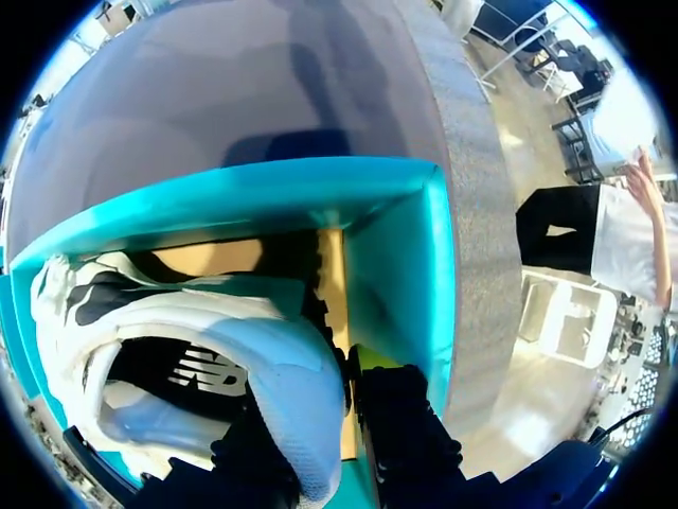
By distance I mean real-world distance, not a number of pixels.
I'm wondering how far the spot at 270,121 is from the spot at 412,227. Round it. Estimated: 19 centimeters.
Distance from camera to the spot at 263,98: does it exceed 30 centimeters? No
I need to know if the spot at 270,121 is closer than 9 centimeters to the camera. No
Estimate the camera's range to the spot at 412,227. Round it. 7 centimeters, roughly.
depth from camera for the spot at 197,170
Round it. Close to 17 centimeters.
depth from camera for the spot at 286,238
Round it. 19 centimeters or so.
